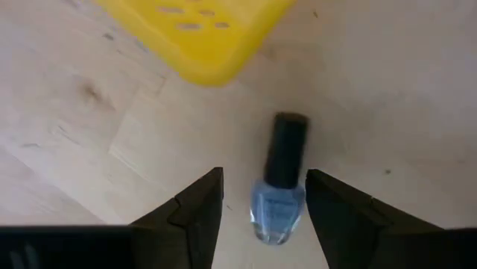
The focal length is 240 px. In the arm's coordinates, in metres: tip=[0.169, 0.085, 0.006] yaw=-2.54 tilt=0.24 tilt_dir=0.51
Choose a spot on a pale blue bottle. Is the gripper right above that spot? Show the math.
Pale blue bottle: at (277, 205)
Spot straight below the gripper: (265, 168)
Error right in the picture ≈ 0.007 m
Error up in the picture ≈ -0.016 m
Picture right, in the arm's axes = (cos(yaw), sin(yaw)) = (cos(-2.54), sin(-2.54)) = (-0.824, -0.566)
Picture up, in the arm's axes = (-sin(yaw), cos(yaw)) = (0.566, -0.824)
Move = error right * picture right + error up * picture up = 0.007 * (-0.824, -0.566) + (-0.016) * (0.566, -0.824) = (-0.015, 0.009) m
New position = tip + move = (0.169, 0.085) + (-0.015, 0.009) = (0.154, 0.094) m
Distance to move = sqrt((-0.015)^2 + 0.009^2) = 0.017 m
Lined up (within 0.02 m)? 0.017 < 0.02, so yes
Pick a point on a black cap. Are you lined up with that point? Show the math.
Black cap: at (291, 126)
Spot straight below the gripper: (265, 168)
Error right in the picture ≈ 0.011 m
Error up in the picture ≈ 0.021 m
Picture right, in the arm's axes = (cos(yaw), sin(yaw)) = (cos(-2.54), sin(-2.54)) = (-0.824, -0.566)
Picture up, in the arm's axes = (-sin(yaw), cos(yaw)) = (0.566, -0.824)
Move = error right * picture right + error up * picture up = 0.011 * (-0.824, -0.566) + 0.021 * (0.566, -0.824) = (0.003, -0.024) m
New position = tip + move = (0.169, 0.085) + (0.003, -0.024) = (0.172, 0.061) m
Distance to move = sqrt(0.003^2 + (-0.024)^2) = 0.024 m
Lined up (within 0.02 m)? 0.024 >= 0.02, so no
